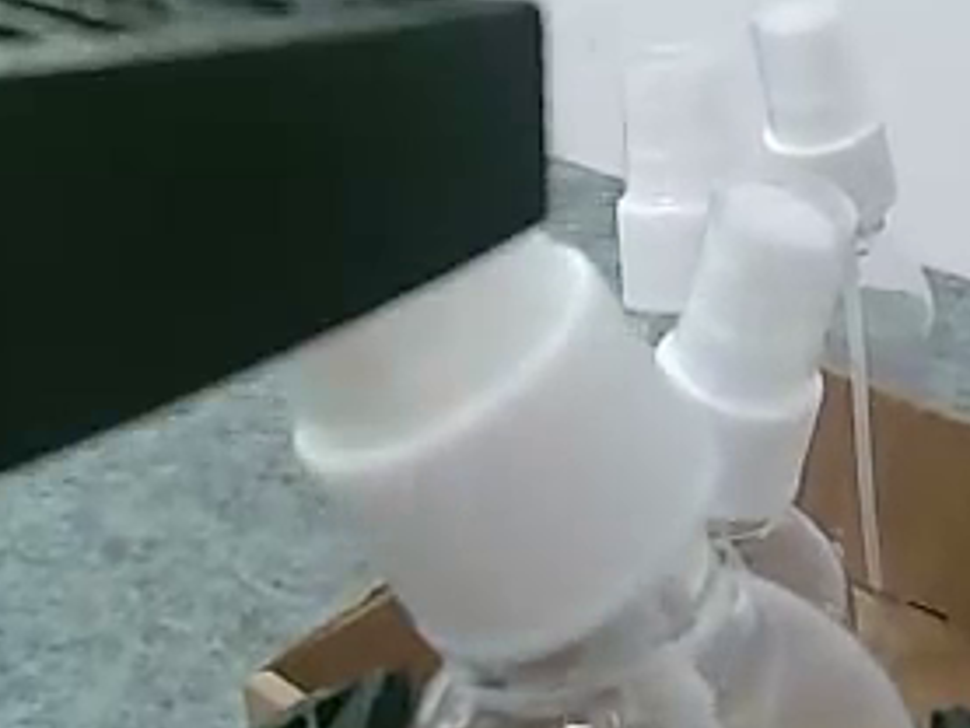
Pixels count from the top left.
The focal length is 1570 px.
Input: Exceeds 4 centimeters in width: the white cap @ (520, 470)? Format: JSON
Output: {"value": false}
